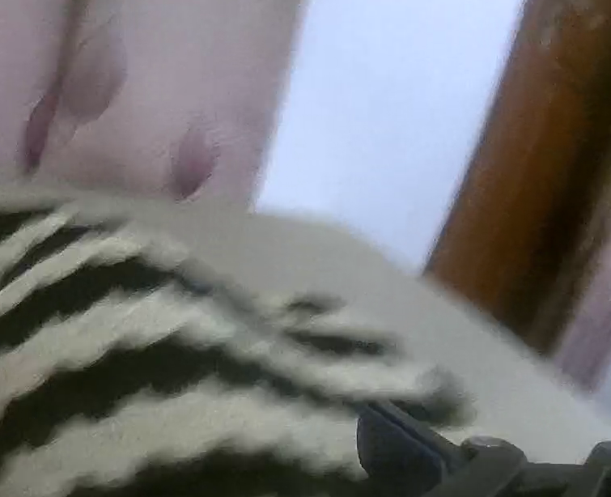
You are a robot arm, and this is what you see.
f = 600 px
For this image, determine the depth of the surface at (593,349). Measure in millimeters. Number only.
1363
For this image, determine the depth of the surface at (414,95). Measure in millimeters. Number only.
759
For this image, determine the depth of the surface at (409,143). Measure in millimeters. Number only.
794
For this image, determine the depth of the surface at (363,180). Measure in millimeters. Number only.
765
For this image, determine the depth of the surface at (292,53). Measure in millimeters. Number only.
581
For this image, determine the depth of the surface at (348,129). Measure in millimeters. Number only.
704
